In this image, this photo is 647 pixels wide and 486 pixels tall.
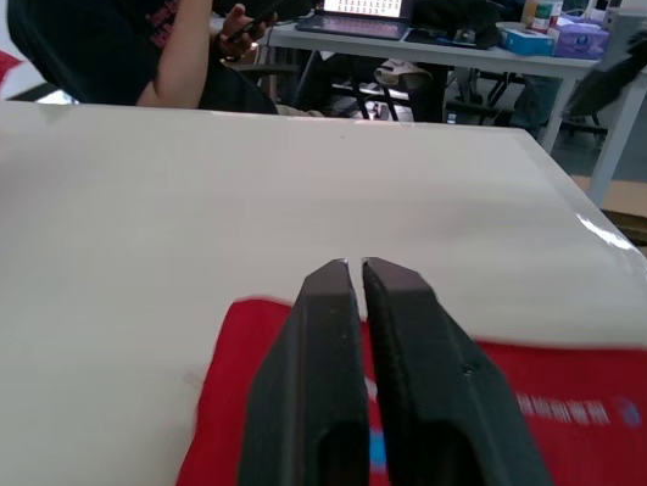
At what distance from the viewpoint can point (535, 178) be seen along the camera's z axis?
18.85 inches

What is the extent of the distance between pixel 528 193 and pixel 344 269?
0.411m

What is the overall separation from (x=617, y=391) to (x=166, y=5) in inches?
35.44

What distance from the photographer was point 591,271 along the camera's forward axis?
1.148 ft

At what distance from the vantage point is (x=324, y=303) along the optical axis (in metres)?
0.074

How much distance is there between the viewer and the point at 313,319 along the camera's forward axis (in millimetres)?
71

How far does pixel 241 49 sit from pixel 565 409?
0.942 m

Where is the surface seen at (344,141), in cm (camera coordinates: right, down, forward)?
(2.3, -10.9, 51.2)

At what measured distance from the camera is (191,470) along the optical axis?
0.146 metres

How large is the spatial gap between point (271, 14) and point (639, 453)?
0.949 metres

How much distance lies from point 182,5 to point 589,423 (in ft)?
2.715

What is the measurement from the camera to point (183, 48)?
31.06 inches

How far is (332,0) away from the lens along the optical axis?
4.625ft

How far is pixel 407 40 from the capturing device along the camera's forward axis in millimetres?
1243

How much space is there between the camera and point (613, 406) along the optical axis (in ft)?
0.594

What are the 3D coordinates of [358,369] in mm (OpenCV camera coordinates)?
(5, 16, 63)

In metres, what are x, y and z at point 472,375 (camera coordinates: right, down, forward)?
(0.020, 0.018, 0.066)
